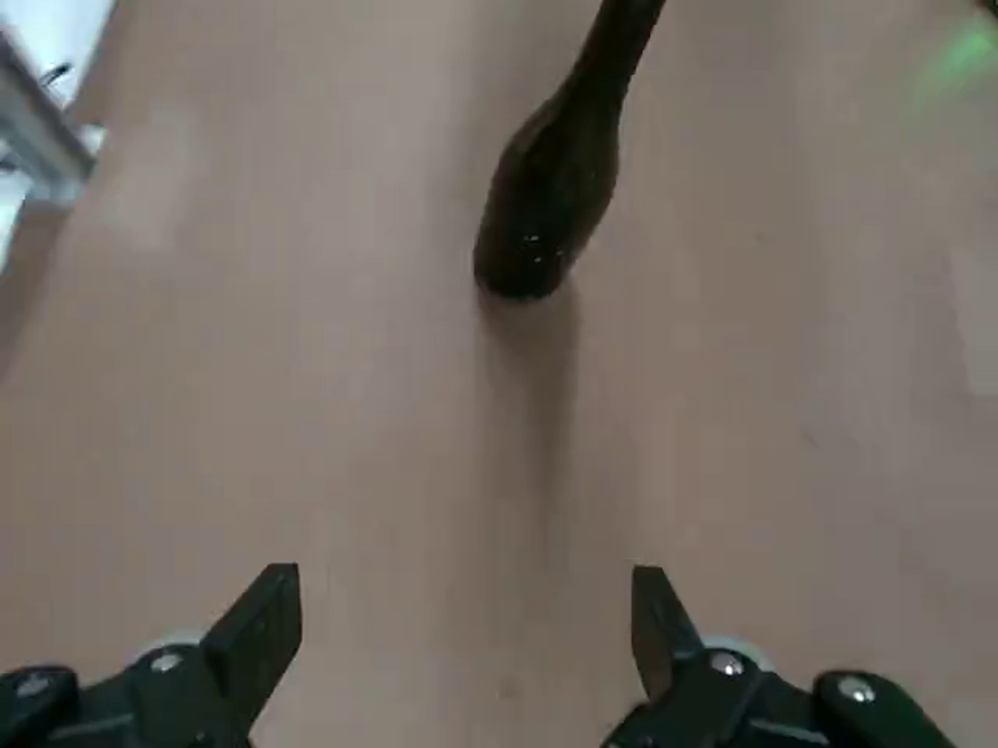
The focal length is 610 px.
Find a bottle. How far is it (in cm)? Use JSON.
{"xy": [555, 175], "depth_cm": 39.1}
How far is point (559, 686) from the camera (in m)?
0.46
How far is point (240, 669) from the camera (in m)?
0.11
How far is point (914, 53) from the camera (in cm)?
71.6
